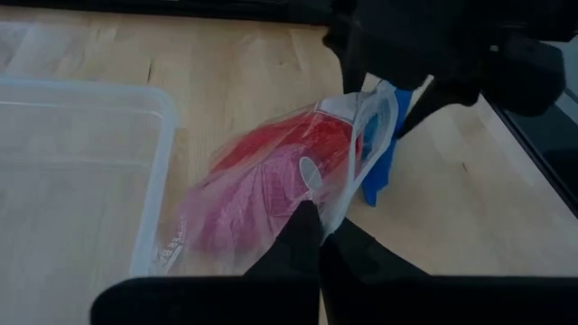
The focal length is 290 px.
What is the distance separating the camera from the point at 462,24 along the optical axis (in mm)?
155

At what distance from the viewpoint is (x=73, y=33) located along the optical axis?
0.333 meters

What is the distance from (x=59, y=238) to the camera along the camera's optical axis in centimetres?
20.7

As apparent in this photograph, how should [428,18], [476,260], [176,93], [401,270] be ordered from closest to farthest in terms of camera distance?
1. [401,270]
2. [428,18]
3. [476,260]
4. [176,93]

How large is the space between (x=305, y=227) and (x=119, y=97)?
193 mm

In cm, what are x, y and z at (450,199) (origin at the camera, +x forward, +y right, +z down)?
(28.5, 15.6, 3.4)

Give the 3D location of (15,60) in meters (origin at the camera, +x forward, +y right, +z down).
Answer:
(0.296, -0.281, -0.106)

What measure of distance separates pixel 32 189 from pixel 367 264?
27.1 cm

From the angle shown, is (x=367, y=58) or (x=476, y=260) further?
(x=476, y=260)

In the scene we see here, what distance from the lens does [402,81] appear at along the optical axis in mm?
164

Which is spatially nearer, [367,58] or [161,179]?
[367,58]

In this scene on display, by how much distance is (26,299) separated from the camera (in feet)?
0.604

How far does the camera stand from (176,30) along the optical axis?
0.367 metres

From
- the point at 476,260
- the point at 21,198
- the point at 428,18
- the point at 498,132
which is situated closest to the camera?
the point at 428,18

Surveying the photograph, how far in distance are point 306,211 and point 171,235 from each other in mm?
163

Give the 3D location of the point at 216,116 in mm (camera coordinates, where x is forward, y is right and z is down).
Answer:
(297, -76, -50)

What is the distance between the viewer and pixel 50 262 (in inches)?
7.80

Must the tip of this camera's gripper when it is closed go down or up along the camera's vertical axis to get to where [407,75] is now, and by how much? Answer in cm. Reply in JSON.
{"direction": "up", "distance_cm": 6.8}

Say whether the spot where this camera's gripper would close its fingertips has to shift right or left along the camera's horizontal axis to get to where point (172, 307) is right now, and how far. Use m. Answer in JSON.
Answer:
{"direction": "left", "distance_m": 0.025}

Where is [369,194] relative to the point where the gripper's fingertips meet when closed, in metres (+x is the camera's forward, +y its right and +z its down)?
(0.153, 0.061, 0.007)

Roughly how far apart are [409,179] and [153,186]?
23.8 centimetres

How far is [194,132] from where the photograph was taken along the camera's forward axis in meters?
0.282

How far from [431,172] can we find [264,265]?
0.928 feet

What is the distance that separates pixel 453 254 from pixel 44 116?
15.23 inches

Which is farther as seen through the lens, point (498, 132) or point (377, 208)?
point (498, 132)

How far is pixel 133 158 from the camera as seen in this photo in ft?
0.835

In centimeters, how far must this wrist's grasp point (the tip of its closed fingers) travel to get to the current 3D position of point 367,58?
10.0
